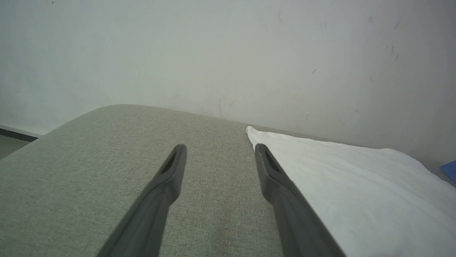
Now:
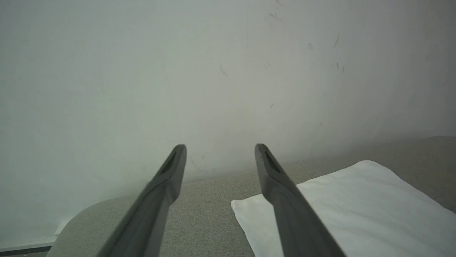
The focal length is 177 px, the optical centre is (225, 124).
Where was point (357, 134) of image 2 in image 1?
[391, 132]
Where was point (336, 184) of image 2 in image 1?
[356, 151]
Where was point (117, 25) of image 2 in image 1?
out of view
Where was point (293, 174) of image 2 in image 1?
[313, 134]
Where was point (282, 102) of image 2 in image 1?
[323, 68]
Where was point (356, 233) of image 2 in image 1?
[367, 180]
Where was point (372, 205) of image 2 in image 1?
[390, 173]
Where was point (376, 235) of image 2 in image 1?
[388, 189]
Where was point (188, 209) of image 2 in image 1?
[207, 123]
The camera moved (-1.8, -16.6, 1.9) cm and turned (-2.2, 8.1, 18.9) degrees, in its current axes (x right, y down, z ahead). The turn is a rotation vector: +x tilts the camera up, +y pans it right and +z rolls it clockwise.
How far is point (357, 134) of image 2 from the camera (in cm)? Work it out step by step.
Match in image 1: (391, 132)
Lens distortion: too large to triangulate
Estimated depth ≈ 51.0 cm
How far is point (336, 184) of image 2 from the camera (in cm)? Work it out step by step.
Match in image 1: (356, 151)
Lens distortion: small
Corrected for the turn = (356, 151) rotated by (2.2, -8.1, -18.9) degrees = (321, 106)
Shift in y = 106 - 184 = -78 px
Pixels from centre = 106 - 124 = -18 px
Depth = (focal length * move down - pixels from centre * move ahead) / shift = (177 * (-16.6) - (-18) * 1.9) / (-78) = (-2938.2 - (-34.2)) / (-78) = -2904 / (-78) = 37.2 cm
